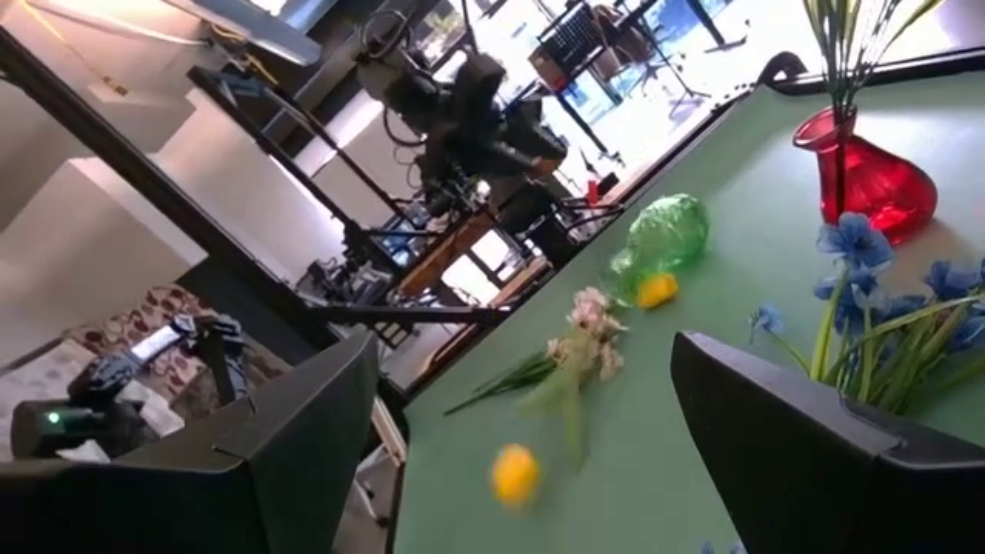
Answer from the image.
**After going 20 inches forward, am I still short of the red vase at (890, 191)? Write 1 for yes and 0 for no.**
0

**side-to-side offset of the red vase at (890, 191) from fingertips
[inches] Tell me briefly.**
Best guess: 10.7 inches to the right.

